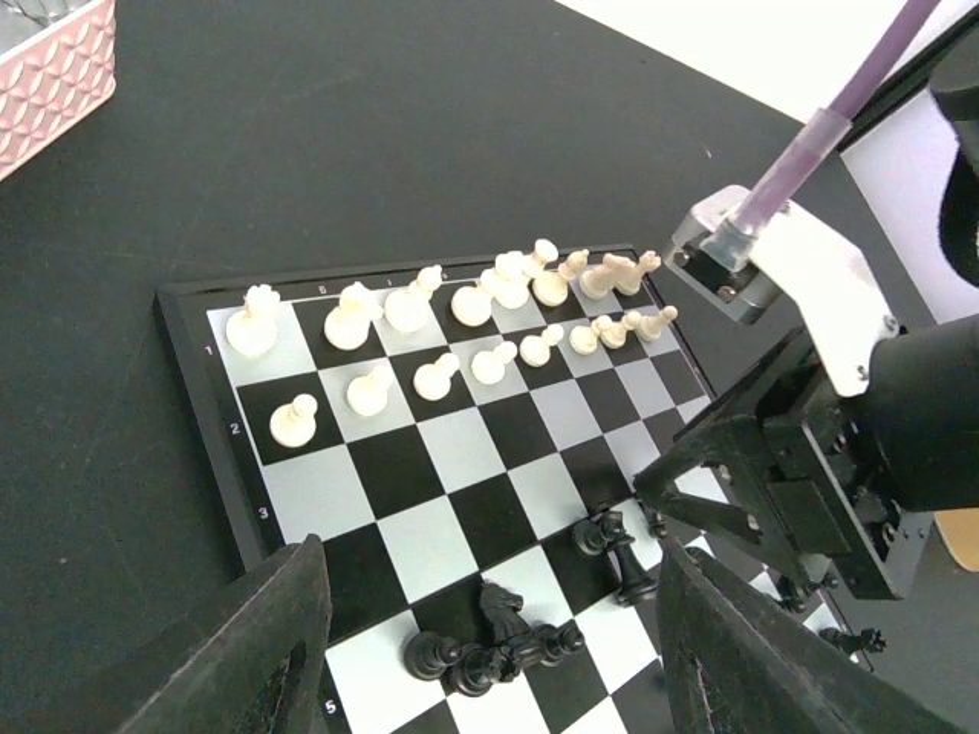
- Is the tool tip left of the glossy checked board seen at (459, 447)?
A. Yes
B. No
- B. No
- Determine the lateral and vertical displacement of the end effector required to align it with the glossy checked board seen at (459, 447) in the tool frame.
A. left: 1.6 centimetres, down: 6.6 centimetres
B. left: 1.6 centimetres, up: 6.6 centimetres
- A. left: 1.6 centimetres, down: 6.6 centimetres
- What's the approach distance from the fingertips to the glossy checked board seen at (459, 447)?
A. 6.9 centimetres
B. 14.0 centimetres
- B. 14.0 centimetres
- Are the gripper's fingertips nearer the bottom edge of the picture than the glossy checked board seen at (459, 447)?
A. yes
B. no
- A. yes
